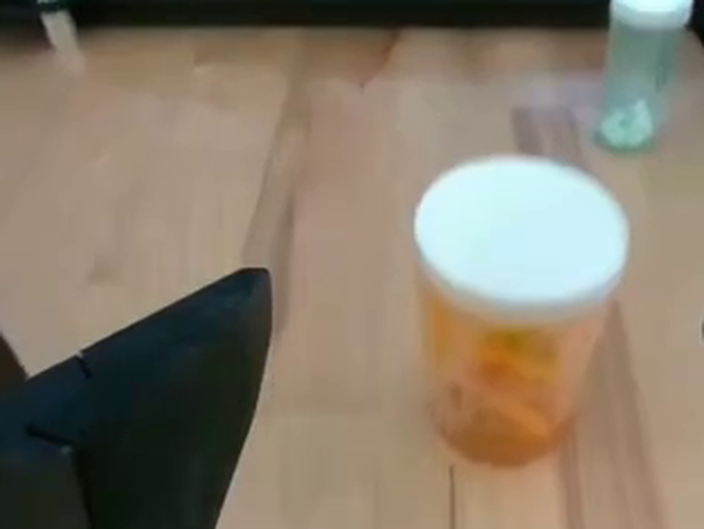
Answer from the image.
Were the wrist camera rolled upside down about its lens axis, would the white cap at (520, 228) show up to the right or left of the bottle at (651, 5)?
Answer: right
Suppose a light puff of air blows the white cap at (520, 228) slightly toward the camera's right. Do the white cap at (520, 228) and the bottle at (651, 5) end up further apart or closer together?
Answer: closer together
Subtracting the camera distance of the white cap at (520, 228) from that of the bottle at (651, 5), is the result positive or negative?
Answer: positive
